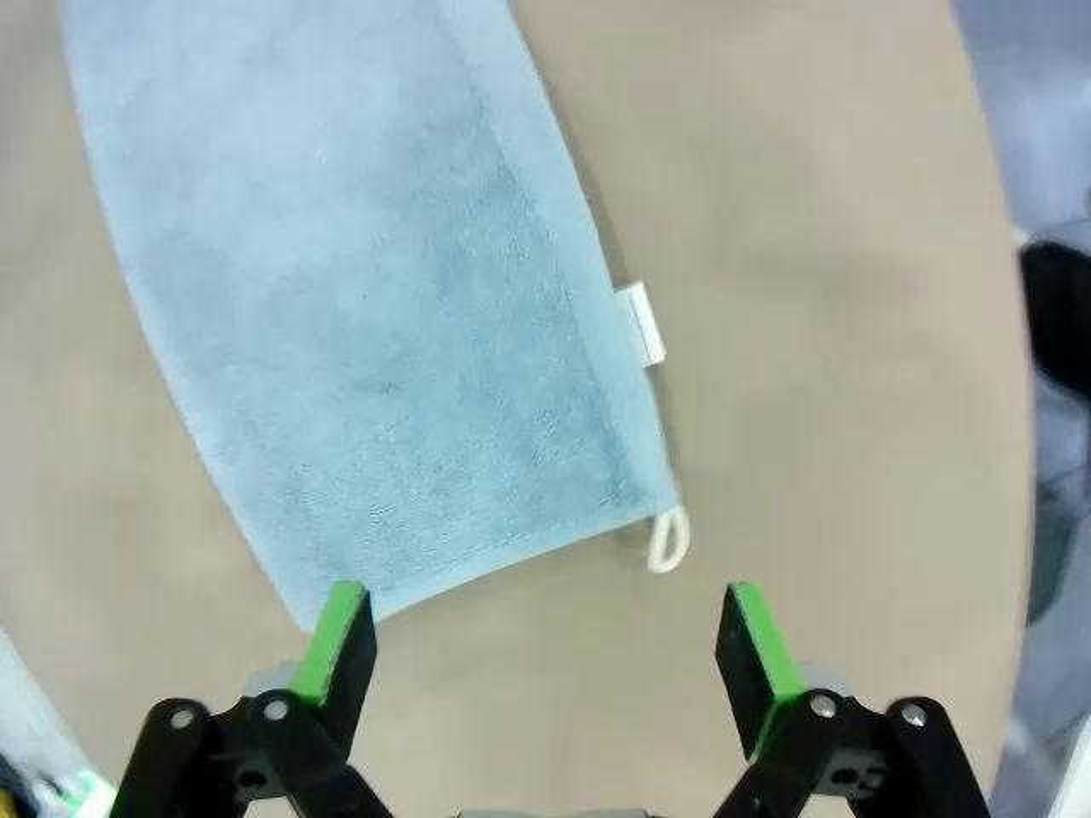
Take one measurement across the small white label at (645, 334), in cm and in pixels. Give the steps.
Physical size ~ 3.2 cm
Opposite edges: (628, 285), (656, 364)
Size in pixels = sqrt((656 - 628)**2 + (364 - 285)**2) = 84 px
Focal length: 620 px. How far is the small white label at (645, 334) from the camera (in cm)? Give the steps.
Depth = focal length * physical size / size in pixels = 620 * 3.2 / 84 = 23.6 cm
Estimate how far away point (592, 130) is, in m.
0.210
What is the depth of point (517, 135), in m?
0.208
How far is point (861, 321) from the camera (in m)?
0.234
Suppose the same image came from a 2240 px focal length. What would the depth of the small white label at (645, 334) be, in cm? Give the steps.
Depth = focal length * physical size / size in pixels = 2240 * 3.2 / 84 = 85.3 cm
